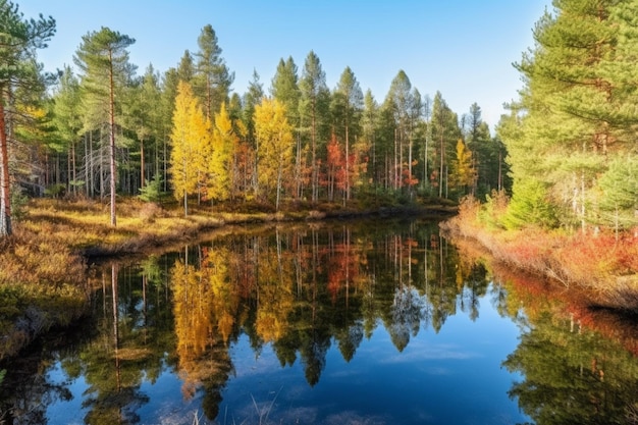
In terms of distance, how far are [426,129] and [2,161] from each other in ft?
209

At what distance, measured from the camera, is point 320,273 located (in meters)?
19.7

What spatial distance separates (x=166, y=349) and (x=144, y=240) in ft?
57.6

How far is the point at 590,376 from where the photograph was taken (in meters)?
8.83

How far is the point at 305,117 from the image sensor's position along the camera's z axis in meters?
49.4

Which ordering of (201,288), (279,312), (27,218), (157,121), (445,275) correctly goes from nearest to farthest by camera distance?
(279,312), (201,288), (445,275), (27,218), (157,121)

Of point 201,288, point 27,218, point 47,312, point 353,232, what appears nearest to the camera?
point 47,312

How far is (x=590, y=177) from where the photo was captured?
19.5 m

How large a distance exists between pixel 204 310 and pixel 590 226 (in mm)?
18845

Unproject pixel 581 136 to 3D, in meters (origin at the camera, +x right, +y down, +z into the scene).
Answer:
(11.31, -3.29, 17.09)

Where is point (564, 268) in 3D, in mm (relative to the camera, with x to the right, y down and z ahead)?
(9994, 2286, 16172)

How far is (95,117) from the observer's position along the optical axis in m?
27.8

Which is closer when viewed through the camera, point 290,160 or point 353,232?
point 353,232

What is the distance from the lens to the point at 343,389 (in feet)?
28.8

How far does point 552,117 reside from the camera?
18172 millimetres

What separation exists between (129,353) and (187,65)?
51.4 metres

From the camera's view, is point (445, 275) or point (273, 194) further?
point (273, 194)

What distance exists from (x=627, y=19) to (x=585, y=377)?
11.0 meters

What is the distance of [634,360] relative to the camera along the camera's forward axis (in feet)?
31.0

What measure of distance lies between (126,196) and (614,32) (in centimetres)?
4260

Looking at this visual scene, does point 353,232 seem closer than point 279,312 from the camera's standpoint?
No

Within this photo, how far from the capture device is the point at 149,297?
15453 millimetres

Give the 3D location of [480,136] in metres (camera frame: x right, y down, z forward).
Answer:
(30.09, -14.24, 73.88)
